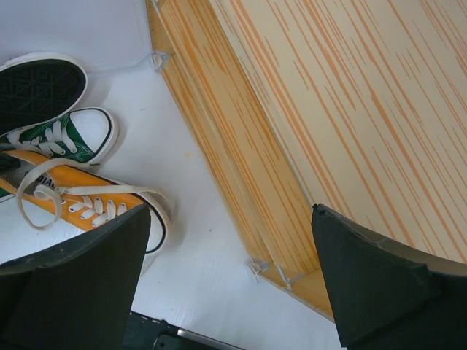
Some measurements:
Would the fingertips end up beyond the orange shoe at 86,200 if the gripper moved forward exactly 61mm? Return a boolean. False
The orange shoe at 86,200: move left or right to align with the gripper? Right.
If the gripper moves to the left, does it get farther from the green sneaker at 82,135? Return a boolean. False
vertically in the picture, does the green sneaker at 82,135 go down or up to reach the orange shoe at 86,200? Down.
